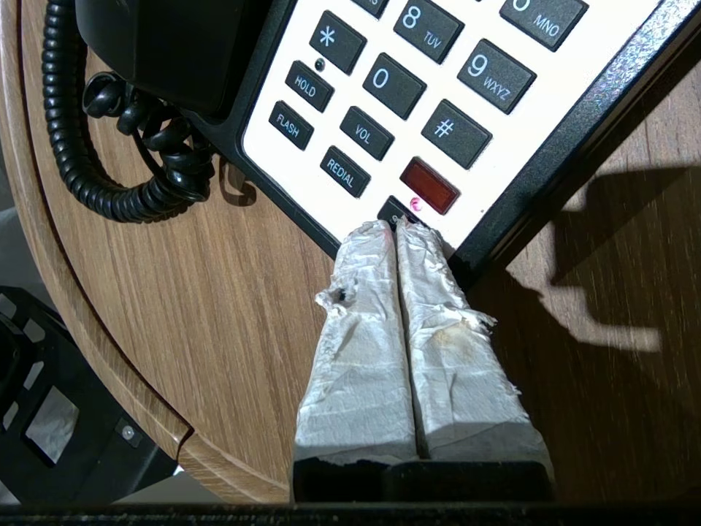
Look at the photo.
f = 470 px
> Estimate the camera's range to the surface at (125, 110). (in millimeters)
146
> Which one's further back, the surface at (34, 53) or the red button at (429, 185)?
surface at (34, 53)
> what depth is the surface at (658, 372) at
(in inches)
5.1
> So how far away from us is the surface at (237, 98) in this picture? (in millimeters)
143
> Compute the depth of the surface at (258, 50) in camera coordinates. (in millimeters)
135
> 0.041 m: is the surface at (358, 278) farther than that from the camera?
yes
